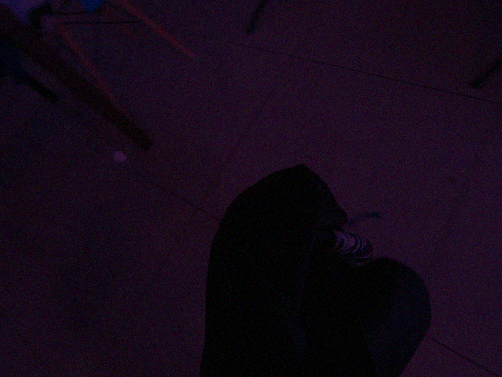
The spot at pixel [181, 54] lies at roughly 125.5 centimetres from the camera.
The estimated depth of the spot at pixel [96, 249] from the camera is 97.5 centimetres.
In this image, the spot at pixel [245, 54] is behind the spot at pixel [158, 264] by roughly 25.0 centimetres.
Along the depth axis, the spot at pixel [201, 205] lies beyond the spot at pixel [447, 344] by 32.1 centimetres.
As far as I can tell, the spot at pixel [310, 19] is 110.3 centimetres from the camera.
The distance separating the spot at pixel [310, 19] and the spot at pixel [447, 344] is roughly 102.5 centimetres.
